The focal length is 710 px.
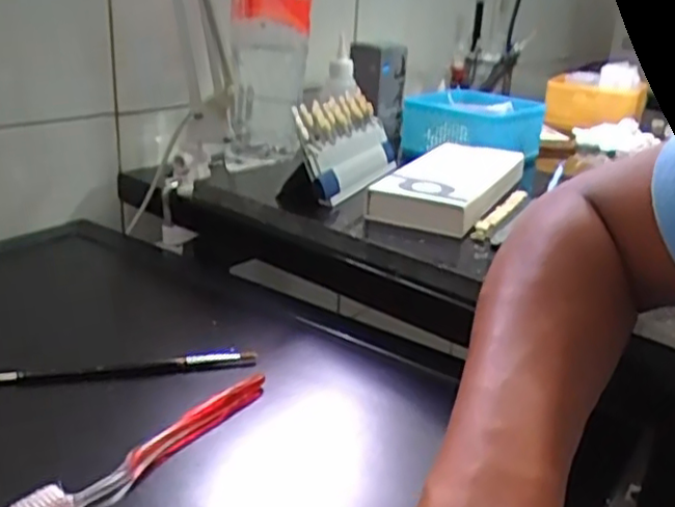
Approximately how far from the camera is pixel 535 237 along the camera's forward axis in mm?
409

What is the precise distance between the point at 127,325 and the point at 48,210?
19.9cm

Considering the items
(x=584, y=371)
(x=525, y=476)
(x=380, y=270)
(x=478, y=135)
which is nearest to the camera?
(x=525, y=476)

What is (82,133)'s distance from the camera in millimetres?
708

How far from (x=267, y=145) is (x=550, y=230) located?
440 millimetres

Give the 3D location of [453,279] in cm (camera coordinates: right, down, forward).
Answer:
(8.5, 1.9, 51.7)

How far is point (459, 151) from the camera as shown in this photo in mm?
754

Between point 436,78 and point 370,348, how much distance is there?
1.848ft

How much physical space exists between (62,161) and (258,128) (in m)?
0.204

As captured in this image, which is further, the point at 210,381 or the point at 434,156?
the point at 434,156

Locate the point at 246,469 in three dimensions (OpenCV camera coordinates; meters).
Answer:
(-0.056, 0.132, 0.433)

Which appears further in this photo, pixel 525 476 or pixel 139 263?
pixel 139 263

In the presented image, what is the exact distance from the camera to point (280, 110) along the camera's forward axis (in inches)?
30.49

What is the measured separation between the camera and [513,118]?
0.790 m

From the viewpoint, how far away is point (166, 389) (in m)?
0.501

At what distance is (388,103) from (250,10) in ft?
0.737

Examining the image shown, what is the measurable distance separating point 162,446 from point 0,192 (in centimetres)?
41.4

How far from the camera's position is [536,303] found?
37.1 centimetres

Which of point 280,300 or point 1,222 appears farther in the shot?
point 1,222

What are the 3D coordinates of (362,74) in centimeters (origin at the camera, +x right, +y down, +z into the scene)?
(3.0, -21.3, 84.2)

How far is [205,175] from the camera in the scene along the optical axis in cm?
72.8

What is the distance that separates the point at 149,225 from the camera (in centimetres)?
73.5

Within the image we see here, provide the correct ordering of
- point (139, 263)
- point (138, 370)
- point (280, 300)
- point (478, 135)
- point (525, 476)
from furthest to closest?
1. point (478, 135)
2. point (139, 263)
3. point (280, 300)
4. point (138, 370)
5. point (525, 476)
